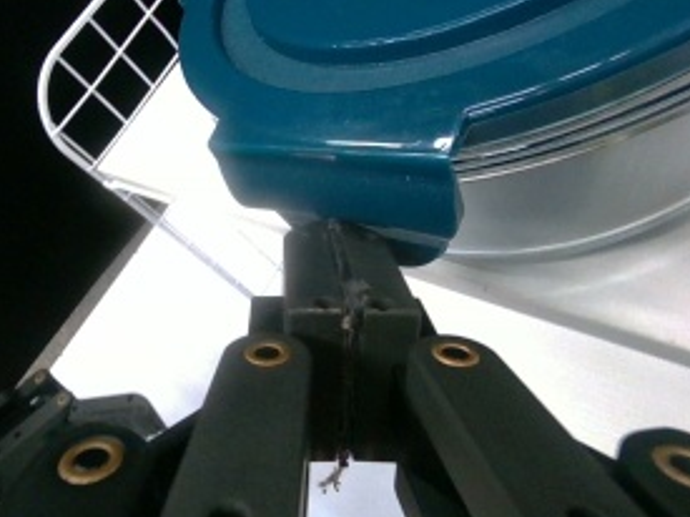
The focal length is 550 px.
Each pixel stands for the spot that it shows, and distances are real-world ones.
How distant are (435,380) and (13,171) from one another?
1.008m

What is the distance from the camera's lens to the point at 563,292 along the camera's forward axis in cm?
32.6

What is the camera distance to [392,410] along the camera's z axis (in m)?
0.082

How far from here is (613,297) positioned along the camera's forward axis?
31.3 cm

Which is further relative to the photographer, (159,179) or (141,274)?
(141,274)

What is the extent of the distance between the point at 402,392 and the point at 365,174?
0.036 meters

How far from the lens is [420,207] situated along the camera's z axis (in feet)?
0.304

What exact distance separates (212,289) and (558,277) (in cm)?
27.7

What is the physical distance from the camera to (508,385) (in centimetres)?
6.9

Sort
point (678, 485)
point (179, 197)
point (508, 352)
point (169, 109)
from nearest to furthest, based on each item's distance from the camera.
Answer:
point (678, 485) < point (179, 197) < point (169, 109) < point (508, 352)

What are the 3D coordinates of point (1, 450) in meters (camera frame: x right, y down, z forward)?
(-0.147, 0.083, 0.218)

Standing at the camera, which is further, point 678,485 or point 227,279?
point 227,279

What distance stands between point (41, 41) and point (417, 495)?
1068 millimetres

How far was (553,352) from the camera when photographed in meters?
0.311

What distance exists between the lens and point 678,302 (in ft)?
0.977

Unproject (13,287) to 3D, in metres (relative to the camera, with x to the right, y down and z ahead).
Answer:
(-0.591, 0.053, 0.905)

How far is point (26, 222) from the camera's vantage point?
90.4 centimetres

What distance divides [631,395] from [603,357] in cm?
2.2

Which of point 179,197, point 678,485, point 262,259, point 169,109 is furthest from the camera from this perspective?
point 262,259

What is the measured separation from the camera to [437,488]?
2.75 inches

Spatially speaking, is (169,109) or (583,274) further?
(583,274)

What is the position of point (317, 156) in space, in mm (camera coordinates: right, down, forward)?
(-5, -17, 93)

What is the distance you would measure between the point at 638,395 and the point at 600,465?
259 mm
